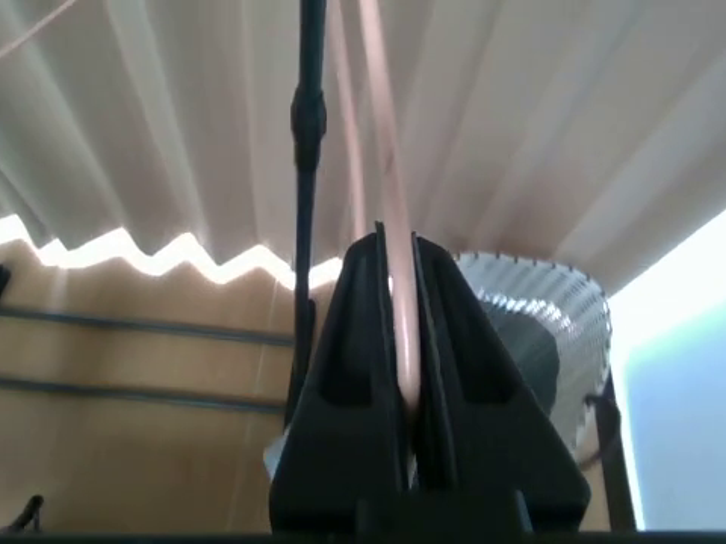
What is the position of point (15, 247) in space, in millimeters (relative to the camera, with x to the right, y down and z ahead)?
(-787, -56, 1105)

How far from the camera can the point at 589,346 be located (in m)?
0.780

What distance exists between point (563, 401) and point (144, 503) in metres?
0.782

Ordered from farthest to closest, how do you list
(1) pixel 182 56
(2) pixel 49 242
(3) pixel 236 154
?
1. (2) pixel 49 242
2. (3) pixel 236 154
3. (1) pixel 182 56

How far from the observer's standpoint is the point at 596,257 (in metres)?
1.045

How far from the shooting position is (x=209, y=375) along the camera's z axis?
1.039 metres

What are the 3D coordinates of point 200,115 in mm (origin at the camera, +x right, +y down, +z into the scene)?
(-259, -249, 784)

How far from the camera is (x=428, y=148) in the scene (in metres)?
0.896

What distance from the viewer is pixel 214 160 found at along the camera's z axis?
0.876 meters

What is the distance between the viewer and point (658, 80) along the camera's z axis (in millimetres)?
718

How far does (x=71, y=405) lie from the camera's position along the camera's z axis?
98.1 centimetres

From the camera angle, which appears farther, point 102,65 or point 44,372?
point 44,372

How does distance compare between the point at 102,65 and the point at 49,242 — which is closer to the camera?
the point at 102,65

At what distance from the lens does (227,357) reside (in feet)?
3.479

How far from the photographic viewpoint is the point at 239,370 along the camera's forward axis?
1050 millimetres

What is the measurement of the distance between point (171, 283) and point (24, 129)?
42.3 cm

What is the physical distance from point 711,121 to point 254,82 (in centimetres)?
68.5

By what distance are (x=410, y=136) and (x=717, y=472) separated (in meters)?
0.780

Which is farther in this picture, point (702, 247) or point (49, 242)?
point (49, 242)

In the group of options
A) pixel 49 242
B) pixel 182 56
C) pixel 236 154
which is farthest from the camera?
pixel 49 242

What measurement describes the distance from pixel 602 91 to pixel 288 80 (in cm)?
48.6

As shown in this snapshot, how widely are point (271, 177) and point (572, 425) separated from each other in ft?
2.143

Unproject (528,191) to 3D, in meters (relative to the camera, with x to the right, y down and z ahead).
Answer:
(0.324, -0.157, 0.964)
